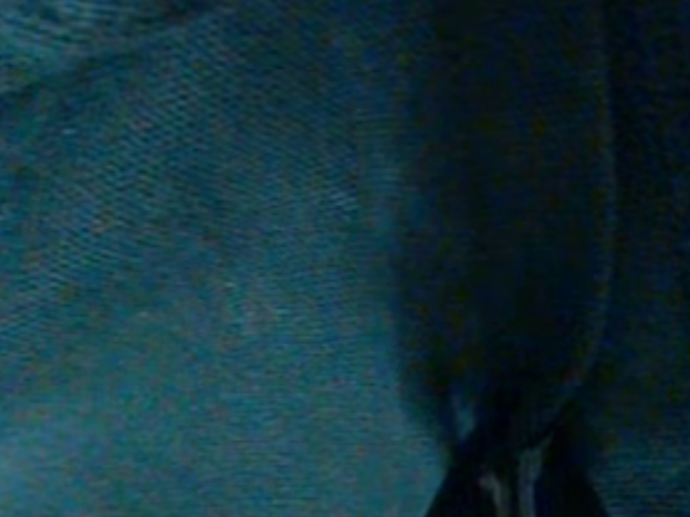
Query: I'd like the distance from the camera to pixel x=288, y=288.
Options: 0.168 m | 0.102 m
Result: 0.102 m
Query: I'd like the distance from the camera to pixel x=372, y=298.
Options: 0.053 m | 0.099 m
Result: 0.099 m
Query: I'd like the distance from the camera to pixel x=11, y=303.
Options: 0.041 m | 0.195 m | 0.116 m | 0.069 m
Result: 0.116 m
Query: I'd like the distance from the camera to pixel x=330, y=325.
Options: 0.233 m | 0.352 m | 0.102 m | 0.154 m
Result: 0.102 m
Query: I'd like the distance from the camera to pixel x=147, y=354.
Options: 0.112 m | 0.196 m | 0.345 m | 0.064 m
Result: 0.112 m
